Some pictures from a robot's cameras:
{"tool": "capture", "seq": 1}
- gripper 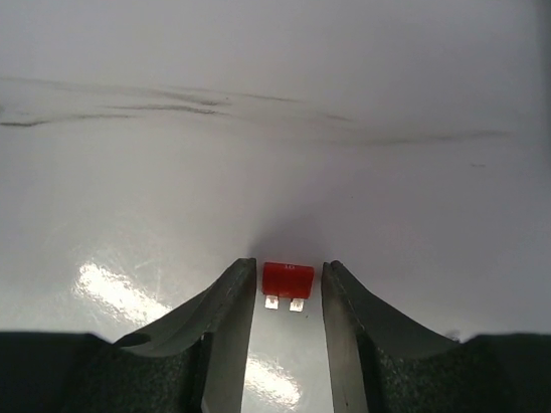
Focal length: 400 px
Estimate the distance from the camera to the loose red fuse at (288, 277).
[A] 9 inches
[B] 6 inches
B

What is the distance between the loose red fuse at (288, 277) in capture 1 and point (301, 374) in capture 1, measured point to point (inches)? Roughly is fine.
2 inches.

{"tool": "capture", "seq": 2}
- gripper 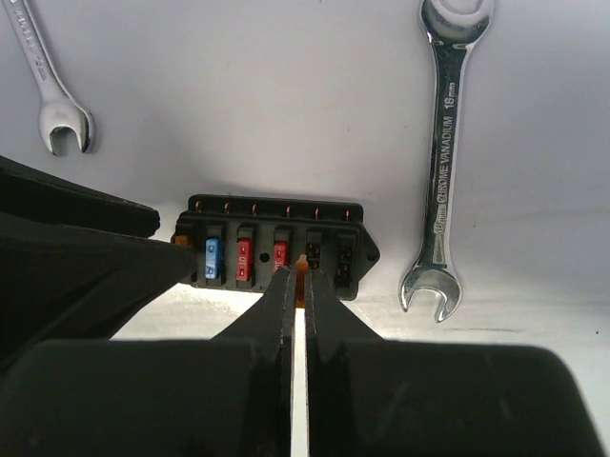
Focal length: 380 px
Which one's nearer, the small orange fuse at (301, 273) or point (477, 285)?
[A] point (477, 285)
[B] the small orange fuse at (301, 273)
B

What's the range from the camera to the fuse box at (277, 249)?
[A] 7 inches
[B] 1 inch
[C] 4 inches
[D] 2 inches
A

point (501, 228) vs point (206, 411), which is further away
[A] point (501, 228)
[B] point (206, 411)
A

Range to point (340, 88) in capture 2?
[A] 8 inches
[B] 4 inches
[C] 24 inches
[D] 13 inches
A

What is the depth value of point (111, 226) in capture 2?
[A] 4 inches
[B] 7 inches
B

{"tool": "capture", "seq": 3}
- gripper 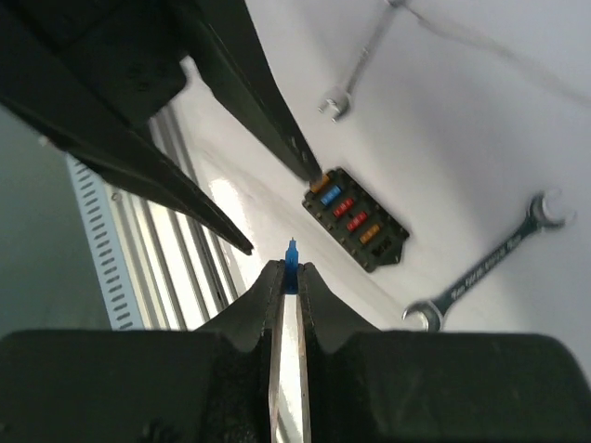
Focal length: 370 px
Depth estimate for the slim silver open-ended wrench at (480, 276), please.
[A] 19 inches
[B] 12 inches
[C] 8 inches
B

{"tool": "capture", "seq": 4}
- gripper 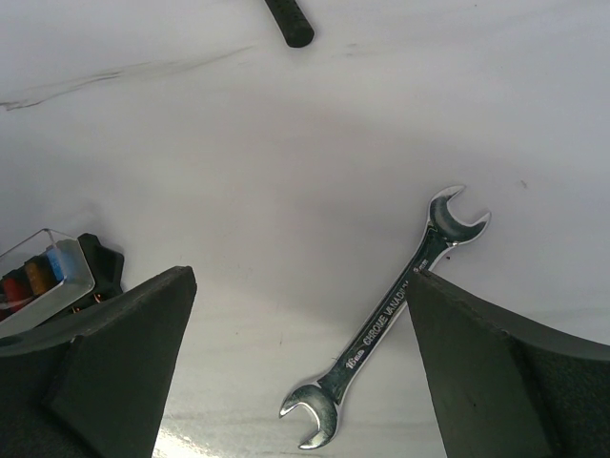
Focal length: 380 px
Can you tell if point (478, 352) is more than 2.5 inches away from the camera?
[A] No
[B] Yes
B

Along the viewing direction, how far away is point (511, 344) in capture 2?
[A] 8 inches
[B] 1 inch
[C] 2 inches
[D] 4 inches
A

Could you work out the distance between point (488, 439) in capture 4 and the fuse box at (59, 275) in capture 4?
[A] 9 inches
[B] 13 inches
A

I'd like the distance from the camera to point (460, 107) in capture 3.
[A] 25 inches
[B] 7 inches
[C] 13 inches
C

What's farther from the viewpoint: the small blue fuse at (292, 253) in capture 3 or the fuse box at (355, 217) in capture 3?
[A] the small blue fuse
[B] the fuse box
B

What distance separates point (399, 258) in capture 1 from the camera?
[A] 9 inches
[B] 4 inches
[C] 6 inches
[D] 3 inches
C

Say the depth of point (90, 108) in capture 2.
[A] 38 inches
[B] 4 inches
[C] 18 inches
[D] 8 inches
D

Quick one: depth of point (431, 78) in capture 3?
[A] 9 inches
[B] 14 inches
B

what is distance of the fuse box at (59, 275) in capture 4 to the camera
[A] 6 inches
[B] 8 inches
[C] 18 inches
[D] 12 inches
B

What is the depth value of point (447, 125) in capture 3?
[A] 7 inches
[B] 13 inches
B

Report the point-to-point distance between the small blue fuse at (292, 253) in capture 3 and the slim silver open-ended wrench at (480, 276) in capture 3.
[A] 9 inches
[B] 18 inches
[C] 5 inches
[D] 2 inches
A

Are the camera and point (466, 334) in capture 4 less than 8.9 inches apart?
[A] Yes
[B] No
A

